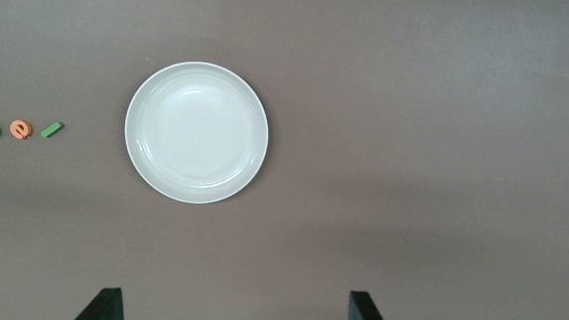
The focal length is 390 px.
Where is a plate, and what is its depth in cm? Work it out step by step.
Pixel: (197, 127)
Edge pixels: (125, 132), (267, 132)
Size in the image = 267 − 125 = 142 px
Actual size ≈ 19.8 cm
Distance = focal length × actual size / size in the image = 390 × 19.8 / 142 = 54.4 cm
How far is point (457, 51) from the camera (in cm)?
54.0
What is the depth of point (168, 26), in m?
0.528
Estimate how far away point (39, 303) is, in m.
0.612
